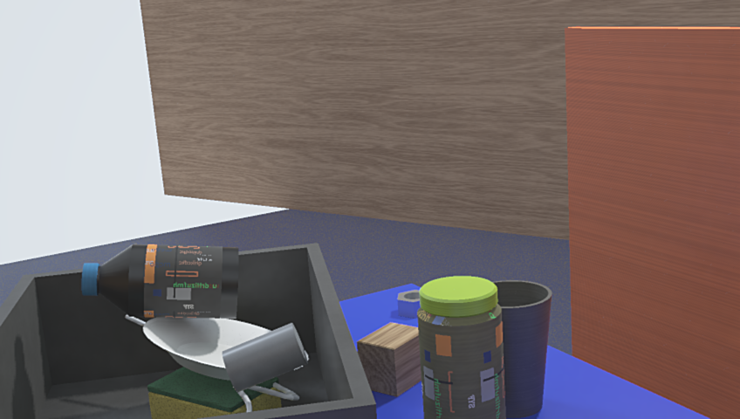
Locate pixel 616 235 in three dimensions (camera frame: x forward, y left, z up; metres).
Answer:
(1.252, -0.333, -0.035)

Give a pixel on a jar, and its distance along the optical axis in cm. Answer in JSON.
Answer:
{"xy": [461, 349], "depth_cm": 73.0}

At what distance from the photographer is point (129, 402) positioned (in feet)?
2.95

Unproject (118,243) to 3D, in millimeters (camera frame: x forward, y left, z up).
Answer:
(5180, 1408, -193)

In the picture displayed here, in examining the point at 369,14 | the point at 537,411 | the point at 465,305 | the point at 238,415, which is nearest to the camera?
the point at 238,415

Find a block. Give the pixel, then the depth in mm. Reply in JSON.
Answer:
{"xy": [391, 359], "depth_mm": 867}

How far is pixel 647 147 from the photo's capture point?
1175 mm

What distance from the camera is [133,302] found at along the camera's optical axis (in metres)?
0.84

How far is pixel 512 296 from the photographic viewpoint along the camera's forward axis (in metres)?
0.85

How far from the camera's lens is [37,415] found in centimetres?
88.5

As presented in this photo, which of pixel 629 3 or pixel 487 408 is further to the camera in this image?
pixel 629 3

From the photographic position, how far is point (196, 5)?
578.4cm

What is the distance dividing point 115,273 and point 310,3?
14.990ft

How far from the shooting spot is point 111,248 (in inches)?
200.73

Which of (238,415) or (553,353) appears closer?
(238,415)

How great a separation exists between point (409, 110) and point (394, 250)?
0.82 m

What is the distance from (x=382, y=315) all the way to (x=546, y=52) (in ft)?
11.71

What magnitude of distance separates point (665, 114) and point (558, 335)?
2.37 meters

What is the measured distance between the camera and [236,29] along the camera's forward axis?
5.63 m
